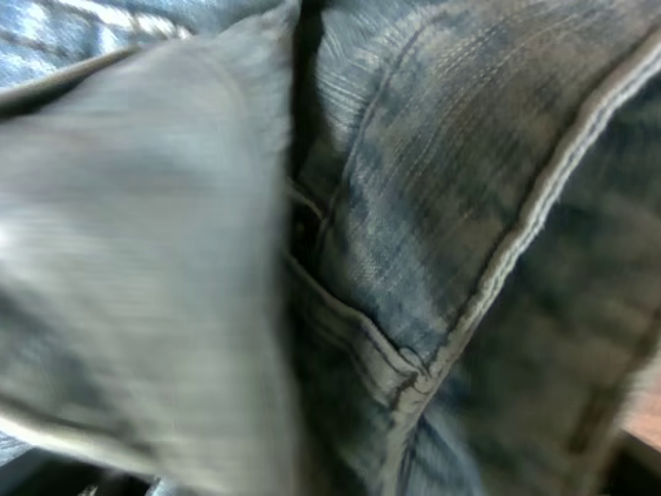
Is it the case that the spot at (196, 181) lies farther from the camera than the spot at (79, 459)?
yes
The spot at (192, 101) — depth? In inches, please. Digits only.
3.9
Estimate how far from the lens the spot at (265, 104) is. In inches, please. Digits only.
4.2
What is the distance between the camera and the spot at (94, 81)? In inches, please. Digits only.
4.0
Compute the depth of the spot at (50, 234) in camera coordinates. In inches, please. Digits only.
3.5
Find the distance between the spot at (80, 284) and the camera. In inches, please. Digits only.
3.5
